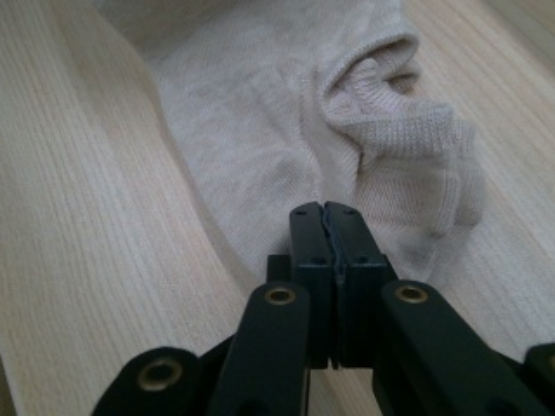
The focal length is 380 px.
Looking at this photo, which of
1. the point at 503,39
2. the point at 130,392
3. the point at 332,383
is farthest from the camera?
the point at 503,39

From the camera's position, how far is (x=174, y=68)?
14.0cm

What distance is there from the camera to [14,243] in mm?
127

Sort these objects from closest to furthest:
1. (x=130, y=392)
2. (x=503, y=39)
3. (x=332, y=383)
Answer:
(x=130, y=392), (x=332, y=383), (x=503, y=39)

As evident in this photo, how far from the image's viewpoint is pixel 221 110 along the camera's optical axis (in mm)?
124

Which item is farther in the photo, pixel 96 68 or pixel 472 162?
pixel 96 68

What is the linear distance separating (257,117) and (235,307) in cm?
5.8

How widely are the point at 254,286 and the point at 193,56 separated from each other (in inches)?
3.42

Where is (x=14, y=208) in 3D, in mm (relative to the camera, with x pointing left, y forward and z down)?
(90, 131, 0)

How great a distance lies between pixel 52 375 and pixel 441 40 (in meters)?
0.168

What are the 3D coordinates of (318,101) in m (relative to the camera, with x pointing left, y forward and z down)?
(-0.012, 0.107, -0.030)

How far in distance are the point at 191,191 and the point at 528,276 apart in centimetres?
10.5

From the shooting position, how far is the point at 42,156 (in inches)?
5.37

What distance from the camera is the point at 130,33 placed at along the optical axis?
143 mm

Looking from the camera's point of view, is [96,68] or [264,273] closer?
[264,273]

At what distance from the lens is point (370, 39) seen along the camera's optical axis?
10.7cm

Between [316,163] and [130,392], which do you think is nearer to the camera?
[130,392]

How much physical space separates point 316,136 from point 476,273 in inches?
2.40

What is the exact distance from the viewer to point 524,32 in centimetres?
13.0

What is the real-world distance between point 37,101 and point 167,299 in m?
0.094

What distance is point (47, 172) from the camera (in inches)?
5.29

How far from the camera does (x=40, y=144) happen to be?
13.8 cm

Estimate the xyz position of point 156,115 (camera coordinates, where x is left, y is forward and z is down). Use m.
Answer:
(0.043, 0.137, -0.033)
